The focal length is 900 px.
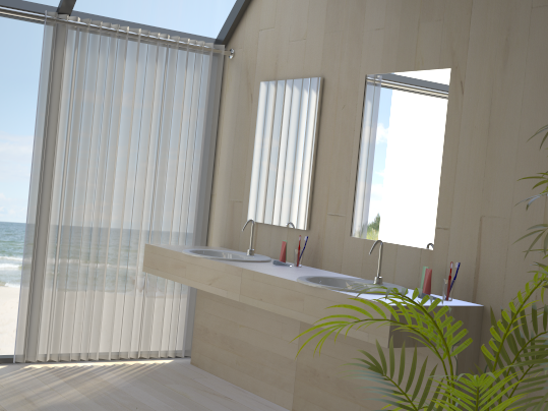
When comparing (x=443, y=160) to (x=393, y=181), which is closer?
(x=443, y=160)

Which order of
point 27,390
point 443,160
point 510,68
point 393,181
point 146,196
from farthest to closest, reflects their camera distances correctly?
point 146,196
point 27,390
point 393,181
point 443,160
point 510,68

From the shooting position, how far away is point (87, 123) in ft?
18.1

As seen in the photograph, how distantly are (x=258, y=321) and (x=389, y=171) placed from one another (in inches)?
50.7

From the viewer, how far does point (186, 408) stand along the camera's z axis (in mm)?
4778

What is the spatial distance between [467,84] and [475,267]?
84 centimetres

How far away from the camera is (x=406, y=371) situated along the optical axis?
163 inches

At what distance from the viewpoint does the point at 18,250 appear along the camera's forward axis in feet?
50.3

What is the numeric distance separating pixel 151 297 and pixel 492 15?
2908mm

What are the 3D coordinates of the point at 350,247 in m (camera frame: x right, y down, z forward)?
(0.41, 0.22, 4.78)

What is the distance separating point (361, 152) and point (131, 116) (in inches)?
64.0

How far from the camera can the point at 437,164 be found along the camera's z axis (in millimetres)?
4257

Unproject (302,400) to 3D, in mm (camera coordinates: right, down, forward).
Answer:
(154, 1043, 4824)

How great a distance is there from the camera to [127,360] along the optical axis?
5.86 meters

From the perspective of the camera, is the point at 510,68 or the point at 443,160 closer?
the point at 510,68

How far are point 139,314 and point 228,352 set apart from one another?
0.66 m

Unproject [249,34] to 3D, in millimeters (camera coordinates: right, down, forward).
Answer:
(-156, -1108, 5828)

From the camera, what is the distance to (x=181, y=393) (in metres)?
5.10

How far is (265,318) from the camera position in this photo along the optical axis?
17.0ft

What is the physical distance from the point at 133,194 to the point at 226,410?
158 cm

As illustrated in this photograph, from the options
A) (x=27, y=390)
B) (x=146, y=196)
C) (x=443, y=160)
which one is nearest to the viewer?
(x=443, y=160)

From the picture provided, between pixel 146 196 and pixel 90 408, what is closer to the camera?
pixel 90 408

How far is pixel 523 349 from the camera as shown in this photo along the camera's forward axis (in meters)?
2.42
